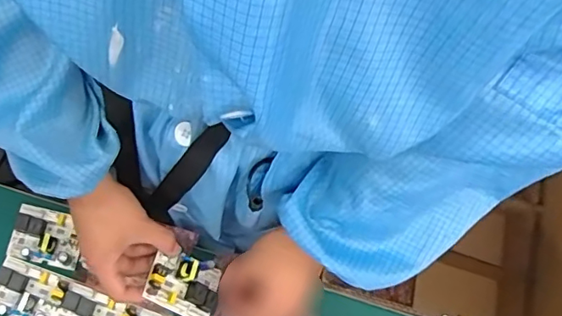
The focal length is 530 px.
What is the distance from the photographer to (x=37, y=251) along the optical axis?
554 mm

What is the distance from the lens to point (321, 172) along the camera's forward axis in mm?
497

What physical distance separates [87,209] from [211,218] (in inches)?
5.14

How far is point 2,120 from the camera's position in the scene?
0.415 meters

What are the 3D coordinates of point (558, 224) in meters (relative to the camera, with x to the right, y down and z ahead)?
(0.399, 0.105, 0.884)

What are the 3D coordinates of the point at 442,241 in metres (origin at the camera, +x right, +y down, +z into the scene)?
(0.137, 0.076, 0.502)

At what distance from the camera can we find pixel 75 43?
1.020 feet

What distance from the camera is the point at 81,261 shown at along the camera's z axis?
56.6cm

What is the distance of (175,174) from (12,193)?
0.828 ft

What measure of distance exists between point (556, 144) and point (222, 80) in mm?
213

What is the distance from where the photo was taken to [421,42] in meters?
0.303

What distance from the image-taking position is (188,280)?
0.526m

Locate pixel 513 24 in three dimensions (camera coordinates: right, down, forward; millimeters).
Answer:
(98, -56, 267)

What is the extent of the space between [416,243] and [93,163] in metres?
0.289

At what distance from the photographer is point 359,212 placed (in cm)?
46.0

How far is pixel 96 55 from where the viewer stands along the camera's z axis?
31.8 cm

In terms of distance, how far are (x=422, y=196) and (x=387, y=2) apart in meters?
0.217

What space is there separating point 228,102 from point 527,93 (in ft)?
0.615
